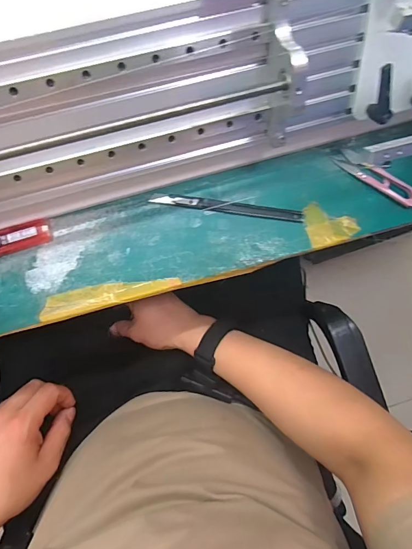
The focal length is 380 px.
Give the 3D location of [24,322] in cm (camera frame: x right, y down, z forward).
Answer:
(-16.9, 4.4, 35.1)

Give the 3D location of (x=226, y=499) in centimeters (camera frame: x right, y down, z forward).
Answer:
(1.7, 18.4, 31.8)

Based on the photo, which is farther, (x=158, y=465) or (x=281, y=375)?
(x=281, y=375)

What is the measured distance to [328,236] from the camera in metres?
0.382

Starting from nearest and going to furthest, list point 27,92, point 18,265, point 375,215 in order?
point 27,92
point 18,265
point 375,215

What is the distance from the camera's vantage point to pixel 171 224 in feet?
1.207

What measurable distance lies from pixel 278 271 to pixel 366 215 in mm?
191

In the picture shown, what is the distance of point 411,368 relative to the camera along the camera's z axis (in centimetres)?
130.5

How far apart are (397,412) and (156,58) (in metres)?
1.375

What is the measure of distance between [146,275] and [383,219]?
0.247m

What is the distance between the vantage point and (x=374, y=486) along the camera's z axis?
0.318 metres

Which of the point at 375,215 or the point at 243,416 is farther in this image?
the point at 243,416

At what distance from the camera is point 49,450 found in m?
0.395

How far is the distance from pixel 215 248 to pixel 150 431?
19.3 centimetres

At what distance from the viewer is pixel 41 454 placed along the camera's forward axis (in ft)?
1.269

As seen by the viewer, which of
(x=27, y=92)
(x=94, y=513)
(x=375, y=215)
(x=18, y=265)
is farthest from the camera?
(x=375, y=215)

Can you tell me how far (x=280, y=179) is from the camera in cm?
38.6

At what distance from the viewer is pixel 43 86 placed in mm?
258

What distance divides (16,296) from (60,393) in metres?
0.128

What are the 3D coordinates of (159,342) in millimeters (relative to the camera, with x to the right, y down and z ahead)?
(-59, 85, 485)

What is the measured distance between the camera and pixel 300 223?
0.381 m

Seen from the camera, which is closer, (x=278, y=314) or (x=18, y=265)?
(x=18, y=265)

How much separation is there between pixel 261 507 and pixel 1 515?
24.1cm
